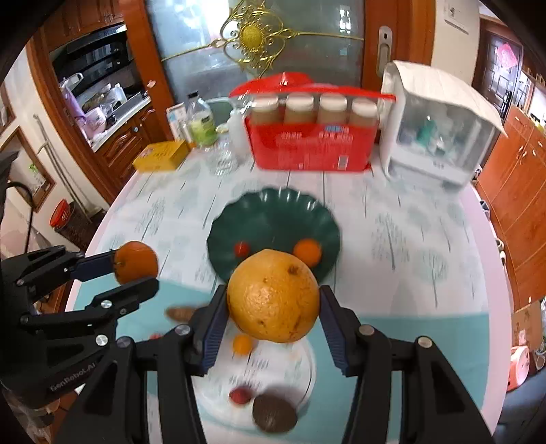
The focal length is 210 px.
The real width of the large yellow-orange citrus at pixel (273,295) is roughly 5.0 centimetres.
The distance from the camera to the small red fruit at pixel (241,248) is 36.3 centimetres.
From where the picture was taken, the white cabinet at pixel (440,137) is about 31.2 centimetres away.
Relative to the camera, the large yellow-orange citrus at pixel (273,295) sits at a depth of 9.6 centimetres.
